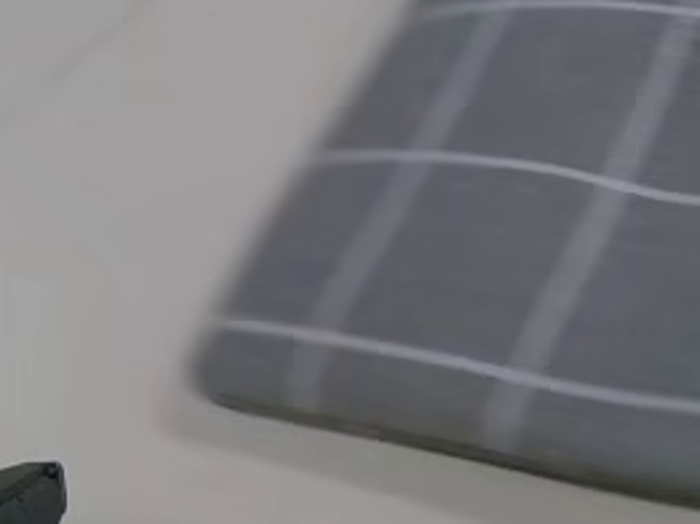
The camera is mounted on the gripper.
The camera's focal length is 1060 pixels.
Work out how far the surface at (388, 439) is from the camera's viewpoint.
Approximately 16.8 cm.

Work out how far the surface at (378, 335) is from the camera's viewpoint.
Approximately 17.7 cm.

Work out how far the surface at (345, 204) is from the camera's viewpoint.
Approximately 20.5 cm.

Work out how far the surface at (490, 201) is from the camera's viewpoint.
Approximately 19.0 cm.

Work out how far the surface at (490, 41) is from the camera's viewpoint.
Approximately 22.6 cm.

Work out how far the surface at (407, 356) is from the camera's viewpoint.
Approximately 17.2 cm.

